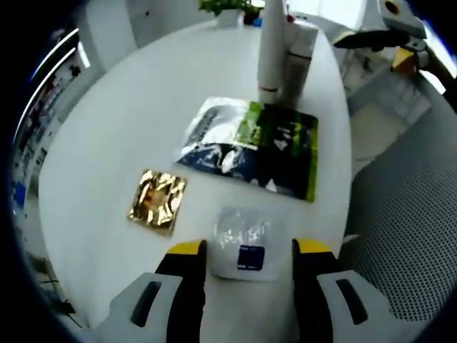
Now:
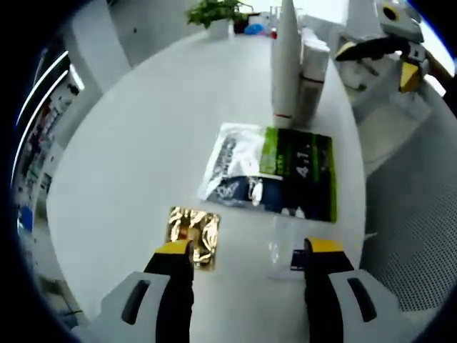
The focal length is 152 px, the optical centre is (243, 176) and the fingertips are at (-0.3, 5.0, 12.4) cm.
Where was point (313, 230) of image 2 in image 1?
[286, 208]
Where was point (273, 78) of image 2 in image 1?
[259, 51]
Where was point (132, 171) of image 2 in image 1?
[117, 137]
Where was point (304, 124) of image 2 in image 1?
[290, 102]
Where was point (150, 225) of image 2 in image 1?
[122, 186]
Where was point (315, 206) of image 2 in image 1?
[290, 180]
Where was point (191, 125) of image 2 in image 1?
[179, 97]
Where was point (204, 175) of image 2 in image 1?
[180, 140]
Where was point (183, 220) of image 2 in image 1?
[152, 182]
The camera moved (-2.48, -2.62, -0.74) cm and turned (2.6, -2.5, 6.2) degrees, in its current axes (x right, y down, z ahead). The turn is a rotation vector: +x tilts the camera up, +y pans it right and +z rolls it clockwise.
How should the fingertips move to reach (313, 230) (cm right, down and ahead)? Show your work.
In image 1: (286, 208)
Lens distortion: too large to triangulate
Depth by eye ≈ 14.1 cm
Right of the camera ≈ 7.3 cm
Down from the camera ≈ 5.7 cm
From the fingertips = (right, down, depth) - fingertips = (7.3, 5.7, 14.1) - (-0.3, 5.0, 12.4) = (7.6, 0.7, 1.7) cm
If I closed now, would that point be between the fingertips? no
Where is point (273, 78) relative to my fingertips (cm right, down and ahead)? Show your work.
In image 1: (259, 51)
Lens distortion: too large to triangulate
Depth by eye ≈ 13.6 cm
Right of the camera ≈ 3.3 cm
Down from the camera ≈ -10.5 cm
From the fingertips = (right, down, depth) - fingertips = (3.3, -10.5, 13.6) - (-0.3, 5.0, 12.4) = (3.6, -15.5, 1.2) cm
If I closed now, would that point be between the fingertips? no
